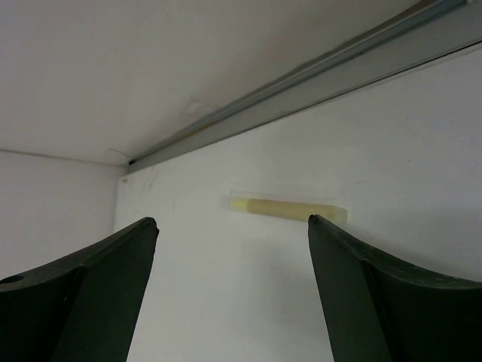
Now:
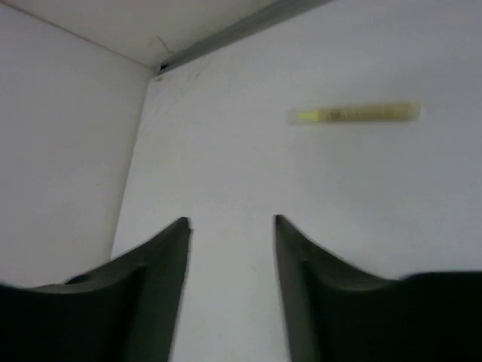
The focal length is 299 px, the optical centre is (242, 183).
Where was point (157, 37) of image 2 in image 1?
[110, 148]
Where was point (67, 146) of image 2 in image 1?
[43, 264]
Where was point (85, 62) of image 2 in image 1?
[52, 176]
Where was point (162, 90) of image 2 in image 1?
[131, 189]
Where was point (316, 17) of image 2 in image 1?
[238, 142]
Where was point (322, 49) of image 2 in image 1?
[245, 183]
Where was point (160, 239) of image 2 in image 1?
on the gripper
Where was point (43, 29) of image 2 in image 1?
[6, 157]
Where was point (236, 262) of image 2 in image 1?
out of view
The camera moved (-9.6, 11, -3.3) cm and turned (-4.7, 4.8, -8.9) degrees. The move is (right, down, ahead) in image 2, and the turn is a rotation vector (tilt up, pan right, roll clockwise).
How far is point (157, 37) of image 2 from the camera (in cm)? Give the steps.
Same point in image 1: (110, 148)
Lens distortion: small
With the camera's turn undone = (110, 148) rotated by (4.7, -4.8, 8.9) degrees = (86, 98)
Shift in x = 86 - 157 = -71 px
Pixels from centre = 86 - 242 = -156 px
Depth = (focal length * move right - pixels from centre * move ahead) / shift = (299 * (-9.6) - (-156) * (-3.3)) / (-71) = (-2870.4 - 514.8) / (-71) = -3385.2 / (-71) = 47.7 cm
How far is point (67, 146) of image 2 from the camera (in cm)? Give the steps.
Same point in image 1: (43, 264)
Lens distortion: small
With the camera's turn undone = (43, 264) rotated by (4.7, -4.8, 8.9) degrees = (-1, 208)
Shift in x = -1 - 67 = -68 px
Pixels from centre = -1 - 242 = -243 px
Depth = (focal length * move right - pixels from centre * move ahead) / shift = (299 * (-9.6) - (-243) * (-3.3)) / (-68) = (-2870.4 - 801.9) / (-68) = -3672.3 / (-68) = 54.0 cm
